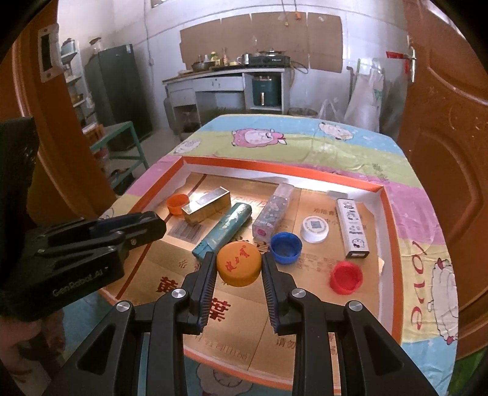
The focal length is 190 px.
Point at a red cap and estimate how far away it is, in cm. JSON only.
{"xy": [346, 275], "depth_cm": 14.2}
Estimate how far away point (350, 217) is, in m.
0.186
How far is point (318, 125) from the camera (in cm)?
42.0
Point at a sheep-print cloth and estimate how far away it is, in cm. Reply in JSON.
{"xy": [324, 146], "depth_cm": 33.4}
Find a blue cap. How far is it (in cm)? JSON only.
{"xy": [285, 245], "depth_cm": 17.5}
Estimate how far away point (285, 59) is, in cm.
108.0
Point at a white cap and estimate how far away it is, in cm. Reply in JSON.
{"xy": [314, 230], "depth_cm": 17.8}
